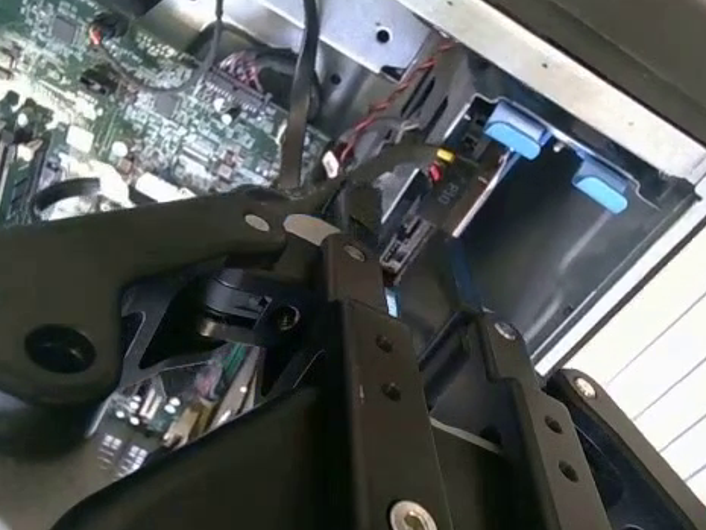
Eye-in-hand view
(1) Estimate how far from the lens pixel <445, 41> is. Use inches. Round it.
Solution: 8 inches
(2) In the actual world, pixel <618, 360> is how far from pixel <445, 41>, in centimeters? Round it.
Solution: 28 centimeters
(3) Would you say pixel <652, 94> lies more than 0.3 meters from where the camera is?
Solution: no
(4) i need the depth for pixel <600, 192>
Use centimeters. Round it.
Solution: 17 centimeters
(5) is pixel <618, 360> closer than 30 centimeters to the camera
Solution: no
